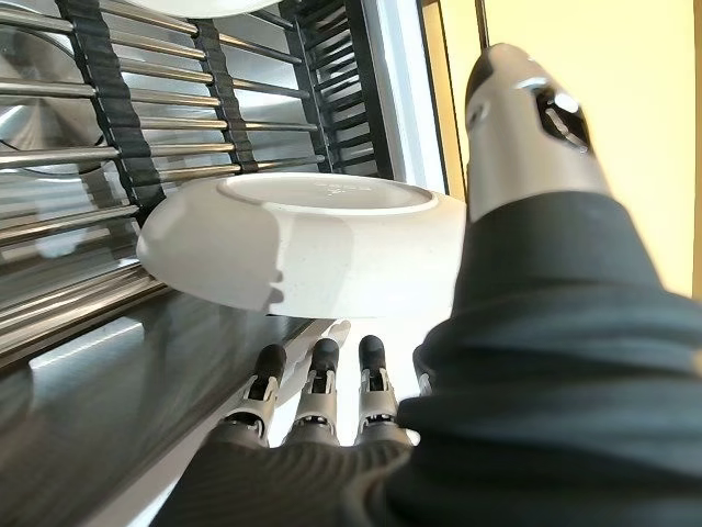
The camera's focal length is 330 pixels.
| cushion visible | Nope |
| pixel [444, 27] ↔ the plate at [297, 253] distance (cm) | 38.4 |
| range pixel [100, 161] to pixel [222, 38] (cm) | 14.6 |
